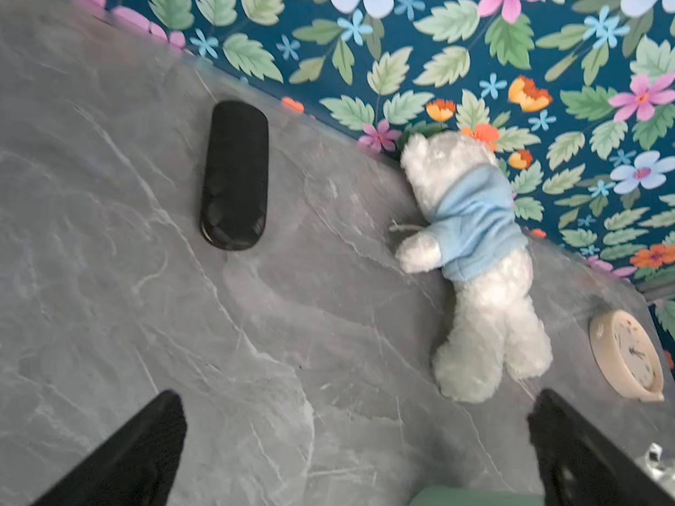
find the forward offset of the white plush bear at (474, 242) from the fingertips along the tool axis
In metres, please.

0.293 metres.

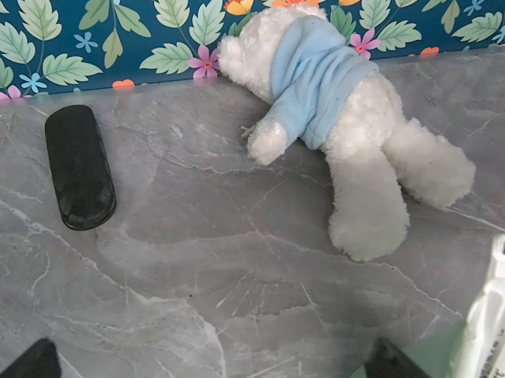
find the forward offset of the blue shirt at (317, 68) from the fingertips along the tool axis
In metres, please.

0.303 metres.

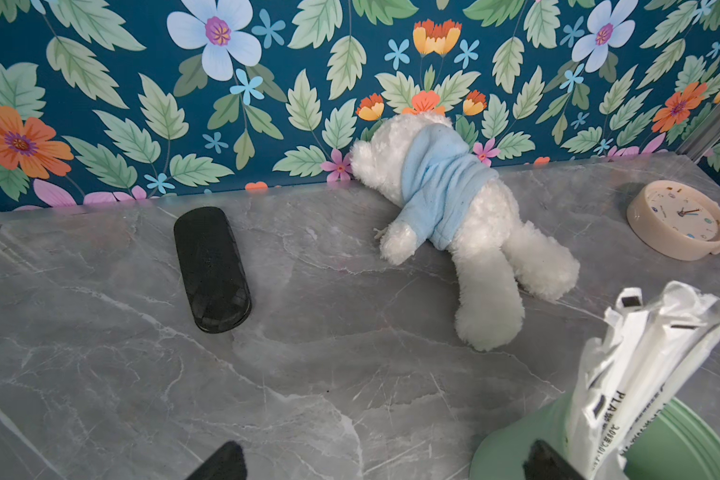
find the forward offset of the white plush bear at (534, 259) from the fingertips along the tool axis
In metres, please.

0.290 metres.

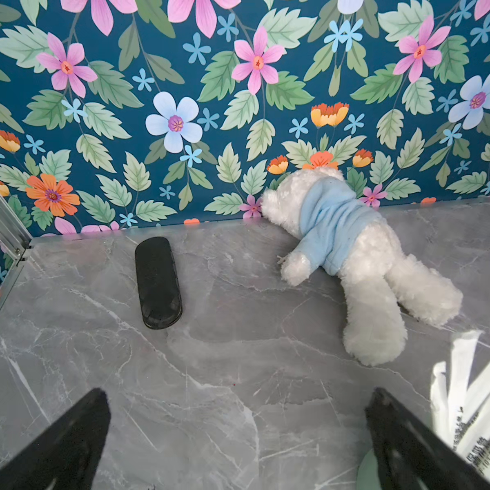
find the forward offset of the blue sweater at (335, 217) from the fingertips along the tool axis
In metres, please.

0.305 metres.

